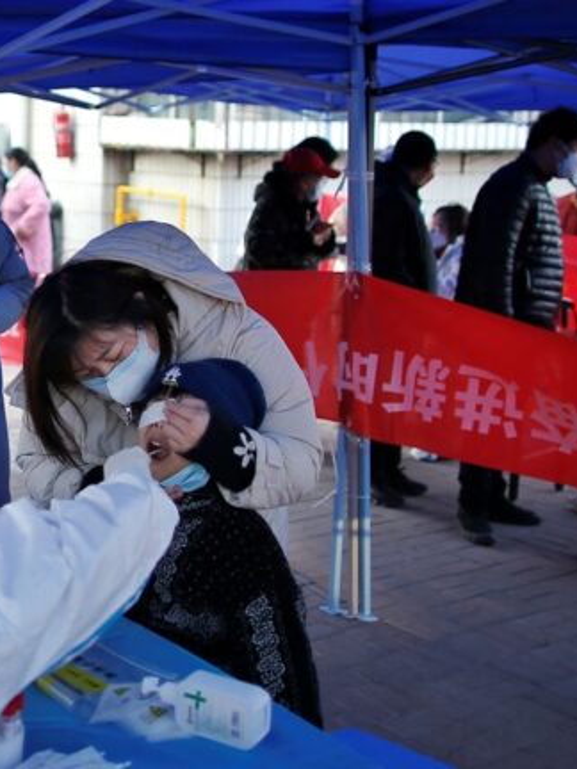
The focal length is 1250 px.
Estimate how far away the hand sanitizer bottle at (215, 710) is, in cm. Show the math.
Opposite edges: (143, 681), (272, 724)
Physical size ≈ 22.4 cm
Size in pixels = √((272 − 143)² + (724 − 681)²) = 136 px
Depth = focal length × physical size ÷ size in pixels = 1250 × 22.4 ÷ 136 = 205.9 cm
